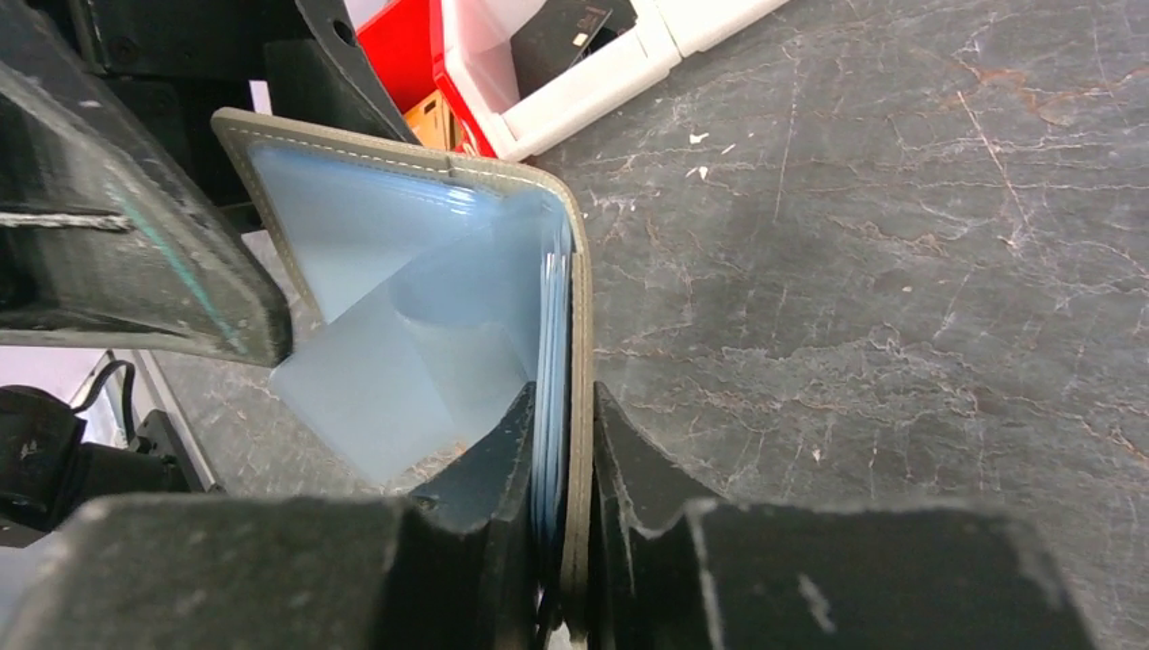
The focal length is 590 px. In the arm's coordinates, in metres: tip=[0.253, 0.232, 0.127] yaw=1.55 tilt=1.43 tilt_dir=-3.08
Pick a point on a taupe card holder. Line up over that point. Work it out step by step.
Taupe card holder: at (428, 237)
Going straight down, the gripper lands at: (716, 494)
Offset right in the picture ≈ -0.007 m
Offset up in the picture ≈ 0.021 m
Picture right, in the arm's axes = (cos(yaw), sin(yaw)) = (cos(1.55), sin(1.55)) = (0.021, 1.000)
Picture up, in the arm's axes = (-sin(yaw), cos(yaw)) = (-1.000, 0.021)
Move = offset right · picture right + offset up · picture up = -0.007 · (0.021, 1.000) + 0.021 · (-1.000, 0.021) = (-0.021, -0.007) m
New position = tip + move = (0.253, 0.232) + (-0.021, -0.007) = (0.232, 0.225) m
Length of the move = √((-0.021)² + (-0.007)²) = 0.022 m
Lined up before the move (within 0.02 m)? 0.022 ≥ 0.02, so no
